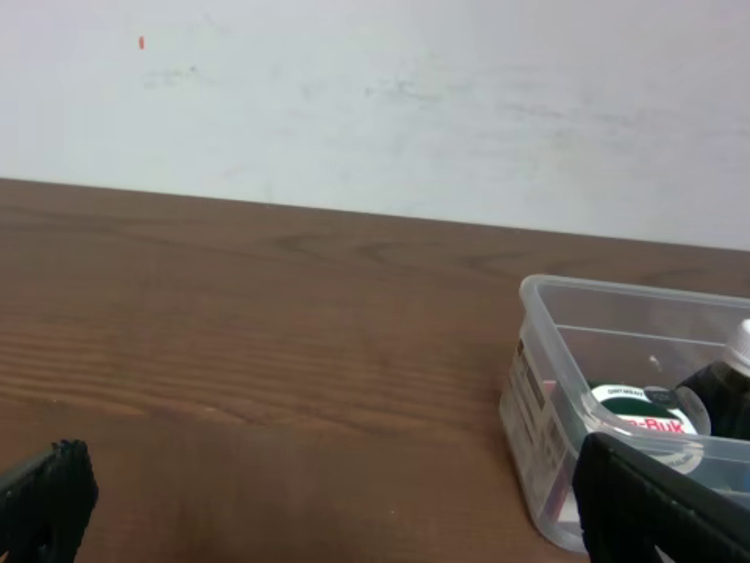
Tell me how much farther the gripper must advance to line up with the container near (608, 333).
21.0 cm
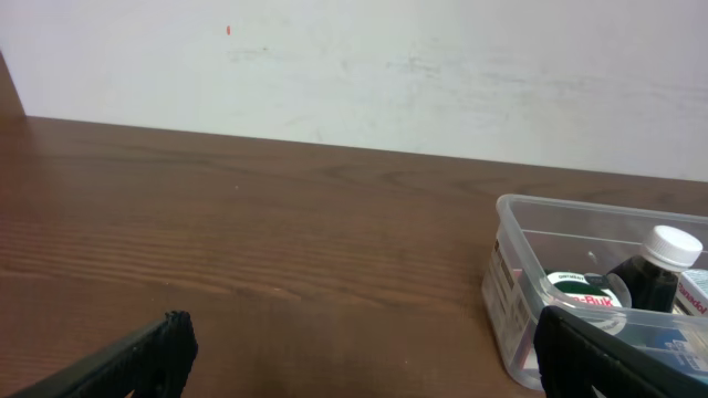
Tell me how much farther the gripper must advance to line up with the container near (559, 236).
20.9 cm
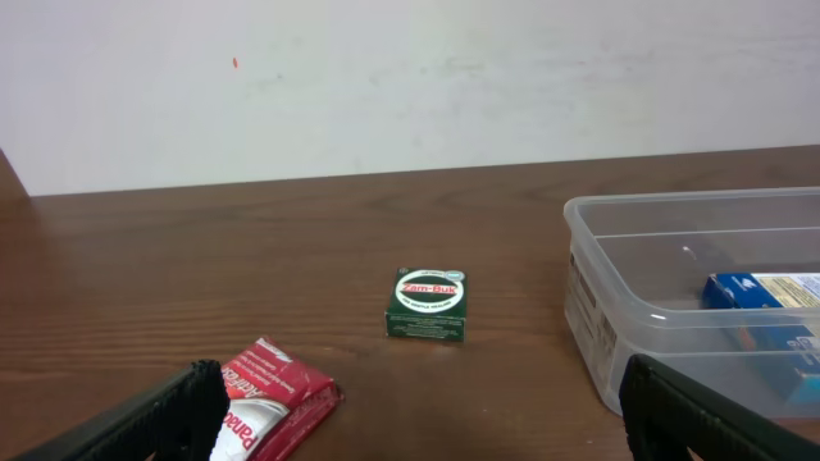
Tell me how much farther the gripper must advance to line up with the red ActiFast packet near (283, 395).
10.9 cm
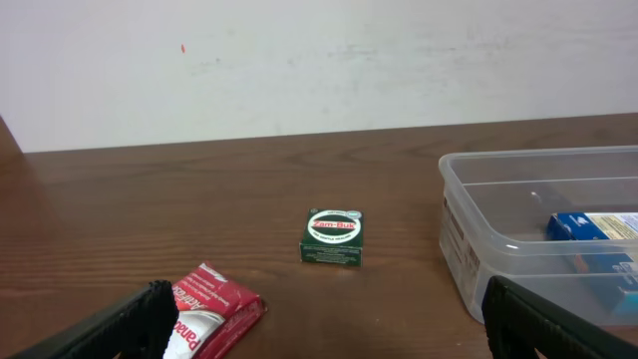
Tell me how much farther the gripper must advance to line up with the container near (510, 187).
21.8 cm
